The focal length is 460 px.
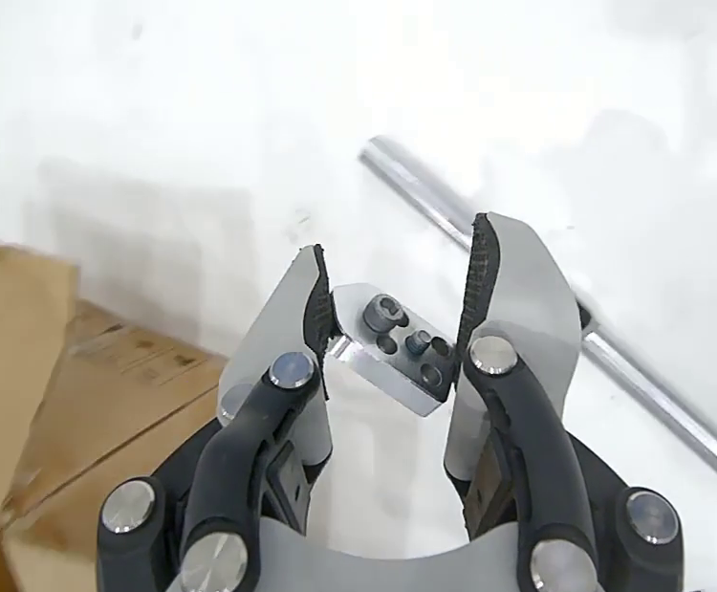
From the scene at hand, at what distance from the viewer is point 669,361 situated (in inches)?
7.87

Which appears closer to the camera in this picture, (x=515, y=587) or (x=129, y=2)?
(x=515, y=587)

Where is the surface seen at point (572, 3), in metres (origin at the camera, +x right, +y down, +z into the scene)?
(0.085, -0.120, 0.171)

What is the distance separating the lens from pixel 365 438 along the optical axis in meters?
0.316

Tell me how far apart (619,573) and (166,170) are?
33.2 cm

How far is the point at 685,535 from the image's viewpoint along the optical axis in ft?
0.730

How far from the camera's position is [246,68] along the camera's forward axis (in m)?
0.261

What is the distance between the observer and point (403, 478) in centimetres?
31.1

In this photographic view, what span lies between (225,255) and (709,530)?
323 mm

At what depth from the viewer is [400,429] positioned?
0.297 meters

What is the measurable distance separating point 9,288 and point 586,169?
0.282 m

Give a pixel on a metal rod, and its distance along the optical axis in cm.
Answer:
[653,392], 19.5 cm

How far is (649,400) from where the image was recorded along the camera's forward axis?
19.8 cm

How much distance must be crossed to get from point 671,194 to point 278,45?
0.212m

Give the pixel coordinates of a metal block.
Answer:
(397, 353)

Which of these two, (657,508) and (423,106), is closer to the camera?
(657,508)

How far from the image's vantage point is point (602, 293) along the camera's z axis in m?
0.205

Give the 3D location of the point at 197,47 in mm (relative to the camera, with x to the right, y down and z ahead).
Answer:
(-99, -148, 273)

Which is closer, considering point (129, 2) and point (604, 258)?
point (604, 258)
